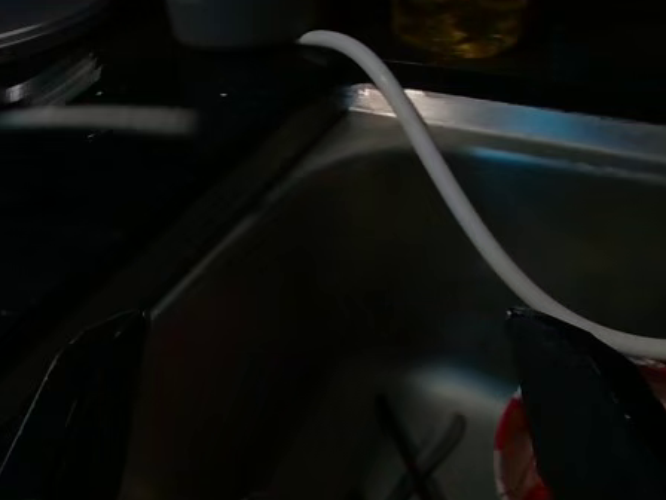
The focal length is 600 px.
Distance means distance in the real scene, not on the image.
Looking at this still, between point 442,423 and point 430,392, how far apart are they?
0.83 inches

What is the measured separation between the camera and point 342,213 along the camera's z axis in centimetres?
33.7

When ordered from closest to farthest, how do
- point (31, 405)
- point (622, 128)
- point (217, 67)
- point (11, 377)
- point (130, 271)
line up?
point (31, 405), point (11, 377), point (130, 271), point (622, 128), point (217, 67)

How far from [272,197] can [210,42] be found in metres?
0.130

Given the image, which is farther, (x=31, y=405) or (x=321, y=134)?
(x=321, y=134)

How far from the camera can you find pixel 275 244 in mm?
306

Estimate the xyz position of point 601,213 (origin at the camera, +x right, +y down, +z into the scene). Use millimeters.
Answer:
(139, -19, 324)

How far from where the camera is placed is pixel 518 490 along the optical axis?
13.81 inches

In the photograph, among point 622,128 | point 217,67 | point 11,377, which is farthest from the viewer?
point 217,67

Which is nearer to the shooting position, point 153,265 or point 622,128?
point 153,265

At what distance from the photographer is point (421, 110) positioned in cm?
34.9

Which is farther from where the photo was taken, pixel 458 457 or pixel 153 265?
pixel 458 457

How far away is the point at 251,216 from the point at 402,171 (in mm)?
95

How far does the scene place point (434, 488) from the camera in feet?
1.240

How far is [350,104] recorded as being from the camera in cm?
36.4

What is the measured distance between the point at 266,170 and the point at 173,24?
0.152 meters

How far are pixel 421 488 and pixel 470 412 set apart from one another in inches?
2.35

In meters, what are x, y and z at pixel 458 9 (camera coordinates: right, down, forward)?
(0.071, -0.137, 0.345)

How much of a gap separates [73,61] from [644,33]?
350 mm

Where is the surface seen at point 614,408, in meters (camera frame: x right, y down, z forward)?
(0.036, 0.020, 0.080)

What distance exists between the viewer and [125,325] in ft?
0.300

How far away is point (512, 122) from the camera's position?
13.10 inches

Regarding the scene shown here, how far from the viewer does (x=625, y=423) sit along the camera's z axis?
7.8cm
